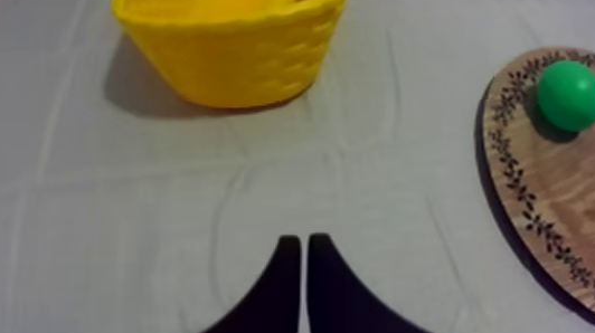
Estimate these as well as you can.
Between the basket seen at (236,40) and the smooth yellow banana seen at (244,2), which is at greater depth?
the smooth yellow banana

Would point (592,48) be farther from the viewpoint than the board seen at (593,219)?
yes

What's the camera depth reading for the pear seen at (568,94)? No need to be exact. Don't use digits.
thirteen inches

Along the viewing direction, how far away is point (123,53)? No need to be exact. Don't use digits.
eighteen inches

